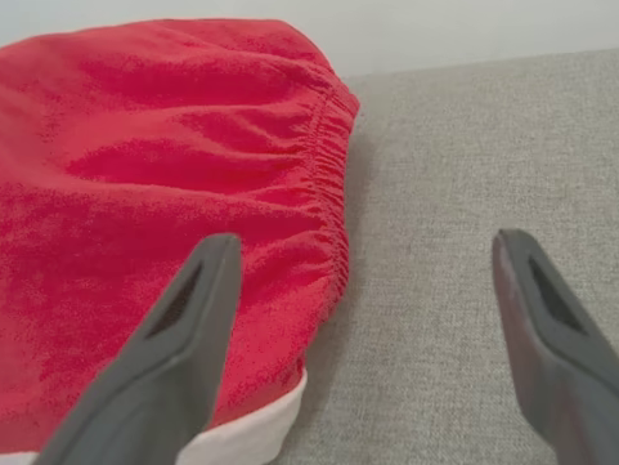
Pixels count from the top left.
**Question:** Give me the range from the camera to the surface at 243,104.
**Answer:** 23.4 cm

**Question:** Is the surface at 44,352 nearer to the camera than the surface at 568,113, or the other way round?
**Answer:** the surface at 44,352

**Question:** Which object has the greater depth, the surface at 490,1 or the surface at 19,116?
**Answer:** the surface at 490,1

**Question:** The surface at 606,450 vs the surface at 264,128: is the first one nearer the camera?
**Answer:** yes

